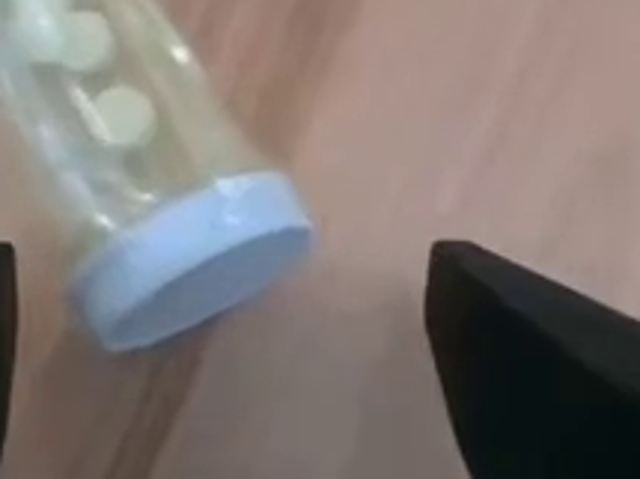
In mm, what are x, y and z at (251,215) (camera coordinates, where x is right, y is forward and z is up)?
(-7, 102, 3)

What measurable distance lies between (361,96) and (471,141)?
15mm

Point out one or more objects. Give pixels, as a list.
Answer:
- fallen yellowish pill bottle (99, 87)

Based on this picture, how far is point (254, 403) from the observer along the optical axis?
0.12 meters

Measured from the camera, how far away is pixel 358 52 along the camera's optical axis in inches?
5.20

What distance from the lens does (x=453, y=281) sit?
113 mm

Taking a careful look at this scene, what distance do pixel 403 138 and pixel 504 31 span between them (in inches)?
0.85

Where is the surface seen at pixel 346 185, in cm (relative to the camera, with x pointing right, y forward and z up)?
(0.3, 12.7, 0.7)

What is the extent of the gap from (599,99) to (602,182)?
0.038ft

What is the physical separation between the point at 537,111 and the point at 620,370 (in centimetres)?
5.7

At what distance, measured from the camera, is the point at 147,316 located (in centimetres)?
10.4

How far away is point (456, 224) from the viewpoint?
0.13m

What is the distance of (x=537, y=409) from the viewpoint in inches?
3.74

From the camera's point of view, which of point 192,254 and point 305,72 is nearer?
point 192,254

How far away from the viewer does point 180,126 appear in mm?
111

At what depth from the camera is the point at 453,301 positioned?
11.4 centimetres

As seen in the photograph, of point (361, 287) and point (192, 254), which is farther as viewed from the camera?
point (361, 287)
